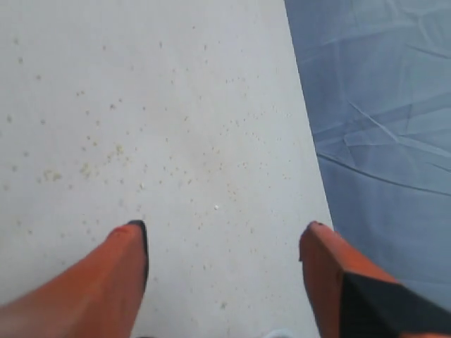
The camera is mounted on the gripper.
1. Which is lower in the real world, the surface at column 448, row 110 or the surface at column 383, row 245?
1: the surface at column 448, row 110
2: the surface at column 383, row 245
2
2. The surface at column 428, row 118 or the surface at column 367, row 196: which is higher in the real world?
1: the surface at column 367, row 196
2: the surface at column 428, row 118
2
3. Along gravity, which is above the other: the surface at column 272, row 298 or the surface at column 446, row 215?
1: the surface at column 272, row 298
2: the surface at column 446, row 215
2
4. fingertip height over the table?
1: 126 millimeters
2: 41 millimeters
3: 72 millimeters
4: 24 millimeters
3
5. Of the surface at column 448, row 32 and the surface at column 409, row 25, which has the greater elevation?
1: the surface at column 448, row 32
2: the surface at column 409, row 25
1
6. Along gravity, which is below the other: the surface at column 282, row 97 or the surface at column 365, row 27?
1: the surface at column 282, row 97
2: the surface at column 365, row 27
1
